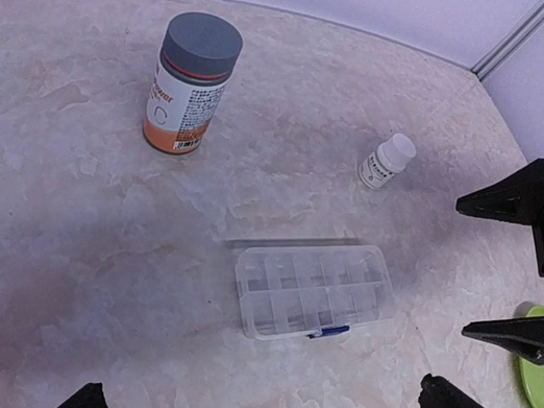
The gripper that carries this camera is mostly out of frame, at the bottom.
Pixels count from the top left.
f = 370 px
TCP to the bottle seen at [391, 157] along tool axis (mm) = 258
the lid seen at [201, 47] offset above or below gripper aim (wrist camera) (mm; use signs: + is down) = -92
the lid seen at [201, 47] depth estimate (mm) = 210
